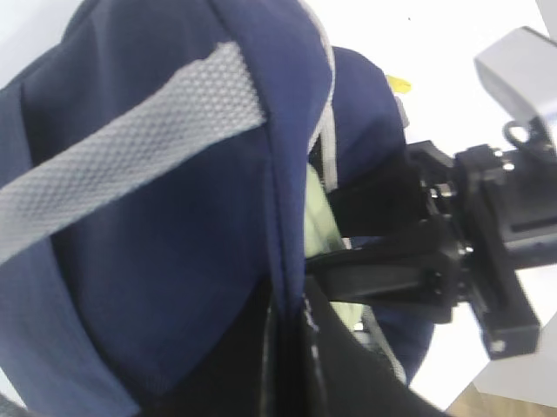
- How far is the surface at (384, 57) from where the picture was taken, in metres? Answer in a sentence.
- The image puts the surface at (384, 57) at a depth of 0.480 meters.
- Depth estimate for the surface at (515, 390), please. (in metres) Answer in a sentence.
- The image puts the surface at (515, 390) at a depth of 1.263 meters.
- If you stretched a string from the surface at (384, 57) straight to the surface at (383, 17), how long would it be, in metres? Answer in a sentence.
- The straight-line distance between the surface at (384, 57) and the surface at (383, 17) is 0.049 meters.
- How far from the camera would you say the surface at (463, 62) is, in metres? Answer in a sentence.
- Looking through the camera, the surface at (463, 62) is about 0.557 meters away.
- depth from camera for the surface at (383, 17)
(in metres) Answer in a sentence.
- From where the picture was taken, the surface at (383, 17) is about 0.490 meters away.
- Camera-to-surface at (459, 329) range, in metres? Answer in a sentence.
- The depth at the surface at (459, 329) is 0.460 meters.
